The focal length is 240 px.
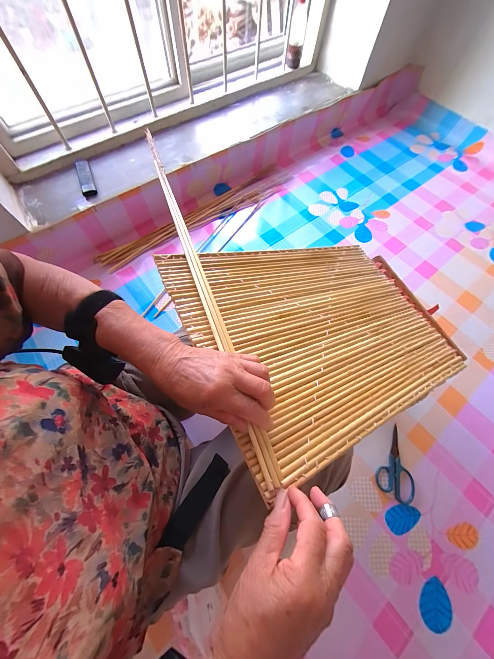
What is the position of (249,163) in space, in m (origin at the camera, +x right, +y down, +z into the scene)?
(0.011, -0.704, 1.005)

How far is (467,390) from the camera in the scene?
687 mm

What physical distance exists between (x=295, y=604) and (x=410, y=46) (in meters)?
1.605

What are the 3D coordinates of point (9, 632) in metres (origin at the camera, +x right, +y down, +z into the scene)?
(-0.134, 0.171, 0.133)

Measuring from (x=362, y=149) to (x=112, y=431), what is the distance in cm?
142.3

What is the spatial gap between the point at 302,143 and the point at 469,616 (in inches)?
61.20

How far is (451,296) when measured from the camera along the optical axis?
819 mm

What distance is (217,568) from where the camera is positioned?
279 millimetres

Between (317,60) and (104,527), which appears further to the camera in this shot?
(317,60)

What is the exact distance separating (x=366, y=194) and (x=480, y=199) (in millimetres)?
456

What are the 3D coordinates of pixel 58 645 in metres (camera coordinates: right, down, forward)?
(-0.118, 0.197, 0.148)

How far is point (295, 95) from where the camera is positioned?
101.5 cm

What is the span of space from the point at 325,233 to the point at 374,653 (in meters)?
1.118

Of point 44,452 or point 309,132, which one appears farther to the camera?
point 309,132

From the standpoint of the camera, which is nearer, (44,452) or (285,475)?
(44,452)

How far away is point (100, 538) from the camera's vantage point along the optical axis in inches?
7.74

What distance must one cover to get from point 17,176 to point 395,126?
61.90 inches

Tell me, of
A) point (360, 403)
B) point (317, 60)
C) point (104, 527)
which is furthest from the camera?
point (317, 60)

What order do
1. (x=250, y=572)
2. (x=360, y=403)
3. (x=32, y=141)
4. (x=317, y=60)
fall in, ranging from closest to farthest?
(x=250, y=572), (x=360, y=403), (x=32, y=141), (x=317, y=60)

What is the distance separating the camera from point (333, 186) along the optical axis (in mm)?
1017

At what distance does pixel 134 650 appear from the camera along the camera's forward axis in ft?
0.855

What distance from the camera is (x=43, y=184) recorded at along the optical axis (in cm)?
77.1

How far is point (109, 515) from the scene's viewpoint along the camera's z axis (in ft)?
0.712
